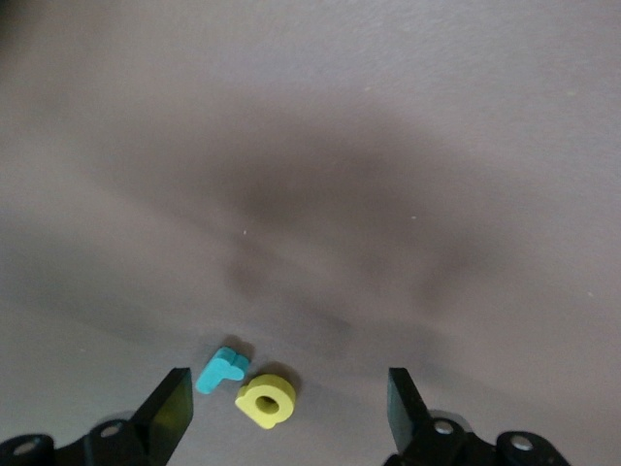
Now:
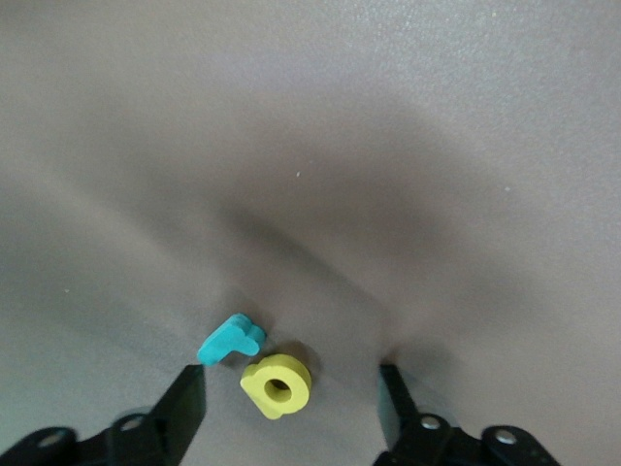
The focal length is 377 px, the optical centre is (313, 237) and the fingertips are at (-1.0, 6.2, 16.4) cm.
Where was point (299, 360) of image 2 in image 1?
[281, 377]
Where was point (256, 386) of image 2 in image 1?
[249, 403]
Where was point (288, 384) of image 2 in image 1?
[274, 399]
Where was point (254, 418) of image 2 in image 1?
[249, 431]
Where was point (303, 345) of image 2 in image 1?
[282, 364]
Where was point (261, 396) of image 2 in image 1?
[254, 411]
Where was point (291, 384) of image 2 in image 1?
[277, 398]
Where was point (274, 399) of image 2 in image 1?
[265, 412]
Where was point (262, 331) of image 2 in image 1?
[246, 358]
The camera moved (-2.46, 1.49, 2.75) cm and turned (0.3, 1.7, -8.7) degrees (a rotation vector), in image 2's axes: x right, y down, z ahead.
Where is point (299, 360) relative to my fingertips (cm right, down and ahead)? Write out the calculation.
In image 1: (281, 377)
Lens distortion: small
With the camera's turn undone = (281, 377) rotated by (-0.3, -1.7, 8.7) degrees = (249, 372)
Parallax in x = 249 − 299 = -50 px
Pixels from centre = 249 − 313 = -64 px
Depth = (focal length × move right − pixels from centre × move ahead) ÷ parallax = (377 × (-2.46) − (-64) × 2.75) ÷ (-50) = (-927.42 − (-176)) ÷ (-50) = -751.42 ÷ (-50) = 15.0 cm
Right of the camera = (x − centre x) × depth ÷ focal length = (299 − 313) × 15.0 ÷ 377 = -0.6 cm
Down from the camera = (y − centre y) × depth ÷ focal length = (360 − 237) × 15.0 ÷ 377 = 4.9 cm
From the fingertips = (right, down, depth) − fingertips = (-0.6, 4.9, 15.0) − (-1.0, 6.2, 16.4) = (0.4, -1.3, -1.4) cm
Between the fingers? maybe
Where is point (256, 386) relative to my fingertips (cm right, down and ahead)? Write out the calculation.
In image 1: (249, 403)
Lens distortion: small
With the camera's turn undone = (249, 403) rotated by (-0.3, -1.7, 8.7) degrees = (213, 394)
Parallax in x = 213 − 256 = -43 px
Pixels from centre = 213 − 313 = -100 px
Depth = (focal length × move right − pixels from centre × move ahead) ÷ parallax = (377 × (-2.46) − (-100) × 2.75) ÷ (-43) = (-927.42 − (-275)) ÷ (-43) = -652.42 ÷ (-43) = 15.2 cm
Right of the camera = (x − centre x) × depth ÷ focal length = (256 − 313) × 15.2 ÷ 377 = -2.3 cm
Down from the camera = (y − centre y) × depth ÷ focal length = (386 − 237) × 15.2 ÷ 377 = 6.0 cm
From the fingertips = (right, down, depth) − fingertips = (-2.3, 6.0, 15.2) − (-1.0, 6.2, 16.4) = (-1.3, -0.2, -1.2) cm
Between the fingers? yes
